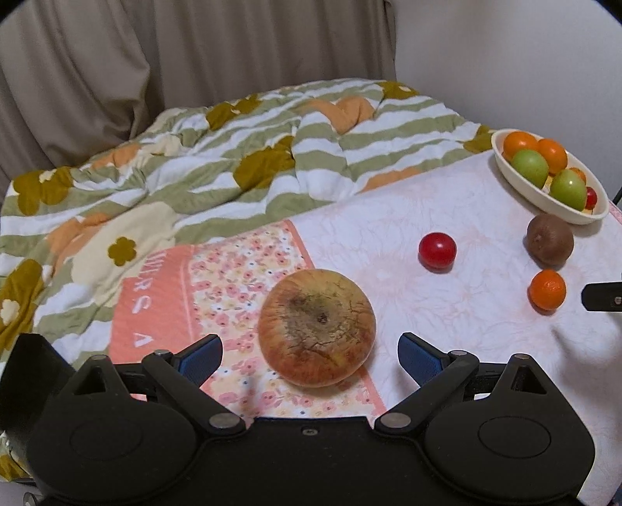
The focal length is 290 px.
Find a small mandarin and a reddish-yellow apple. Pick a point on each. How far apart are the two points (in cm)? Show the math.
Small mandarin: at (547, 290), depth ≈ 17.8 cm
Reddish-yellow apple: at (317, 328), depth ≈ 15.1 cm
Offset in the image plane ≈ 19.0 cm
Depth offset = 17.8 − 15.1 = 2.7 cm
Distance = √(offset in the image plane² + depth offset²) = √(19.0² + 2.7²) = 19.2 cm
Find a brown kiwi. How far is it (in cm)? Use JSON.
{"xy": [549, 239], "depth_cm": 20.0}
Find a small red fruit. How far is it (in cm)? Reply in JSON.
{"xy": [436, 250], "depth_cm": 22.0}
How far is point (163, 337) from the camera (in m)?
0.210
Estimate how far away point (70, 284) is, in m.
0.471
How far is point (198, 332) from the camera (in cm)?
21.7
